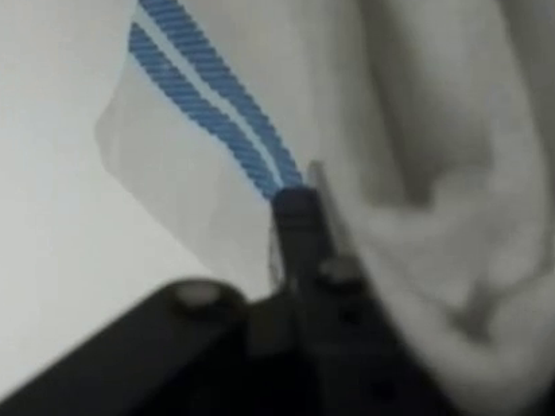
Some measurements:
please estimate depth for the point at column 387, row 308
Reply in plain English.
The camera is separated from the point at column 387, row 308 by 12.2 cm.
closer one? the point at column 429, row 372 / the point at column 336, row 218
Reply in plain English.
Weighing the point at column 429, row 372 against the point at column 336, row 218 for camera distance, the nearer is the point at column 429, row 372.
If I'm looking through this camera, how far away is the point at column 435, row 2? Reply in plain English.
The camera sees the point at column 435, row 2 at a depth of 12.8 cm.
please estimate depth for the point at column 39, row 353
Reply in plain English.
The point at column 39, row 353 sits 52.0 cm from the camera.
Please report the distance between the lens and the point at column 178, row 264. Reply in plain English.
From where the picture was taken, the point at column 178, row 264 is about 46.1 cm away.
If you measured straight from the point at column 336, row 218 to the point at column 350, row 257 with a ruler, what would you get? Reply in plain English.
The vector from the point at column 336, row 218 to the point at column 350, row 257 has a length of 1.2 cm.
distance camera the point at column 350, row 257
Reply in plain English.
The camera is separated from the point at column 350, row 257 by 13.6 cm.
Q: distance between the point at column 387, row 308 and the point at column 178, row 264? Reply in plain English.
The point at column 178, row 264 lies at a distance from the point at column 387, row 308 of about 34.4 cm.
